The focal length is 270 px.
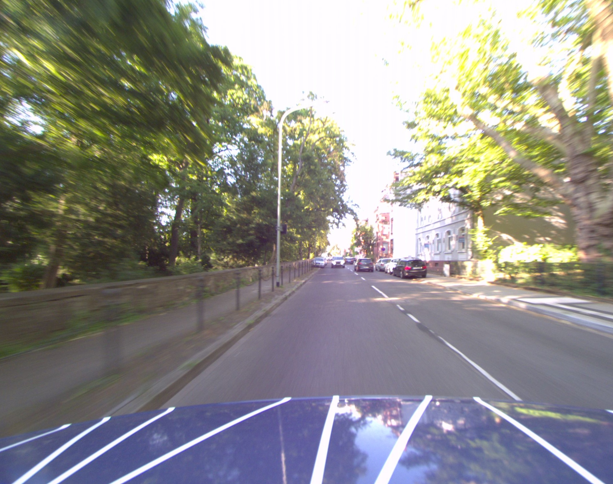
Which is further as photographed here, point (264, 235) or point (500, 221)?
point (500, 221)

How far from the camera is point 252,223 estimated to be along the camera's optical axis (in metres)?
17.6

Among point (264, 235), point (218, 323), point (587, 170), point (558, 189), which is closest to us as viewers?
point (218, 323)

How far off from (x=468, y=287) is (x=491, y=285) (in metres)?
1.23

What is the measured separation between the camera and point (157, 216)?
20617mm

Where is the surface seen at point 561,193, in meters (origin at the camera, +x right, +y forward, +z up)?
(9.30, 9.09, 1.78)

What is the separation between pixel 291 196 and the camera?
2351 cm

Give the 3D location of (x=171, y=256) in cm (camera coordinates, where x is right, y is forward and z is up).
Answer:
(-1651, 3630, -198)

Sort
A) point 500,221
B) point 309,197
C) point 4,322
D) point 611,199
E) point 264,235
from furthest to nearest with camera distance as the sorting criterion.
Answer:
point 309,197, point 500,221, point 264,235, point 611,199, point 4,322

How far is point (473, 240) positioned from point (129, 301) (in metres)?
19.1

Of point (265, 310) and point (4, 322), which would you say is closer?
point (4, 322)

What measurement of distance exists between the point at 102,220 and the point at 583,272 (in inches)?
940

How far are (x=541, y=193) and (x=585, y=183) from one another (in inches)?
532

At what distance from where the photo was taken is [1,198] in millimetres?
11009

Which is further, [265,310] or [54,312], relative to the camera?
[265,310]

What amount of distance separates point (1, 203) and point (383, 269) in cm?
2606

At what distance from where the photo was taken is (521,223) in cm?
1916

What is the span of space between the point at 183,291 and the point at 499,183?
16.4 metres

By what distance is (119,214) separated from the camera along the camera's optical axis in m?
17.9

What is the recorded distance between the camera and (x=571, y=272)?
8.55 meters

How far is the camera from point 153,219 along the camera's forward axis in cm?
1922

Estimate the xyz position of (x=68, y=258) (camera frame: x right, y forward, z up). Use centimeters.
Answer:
(-1406, 1813, -108)

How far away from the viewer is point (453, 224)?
2290 centimetres
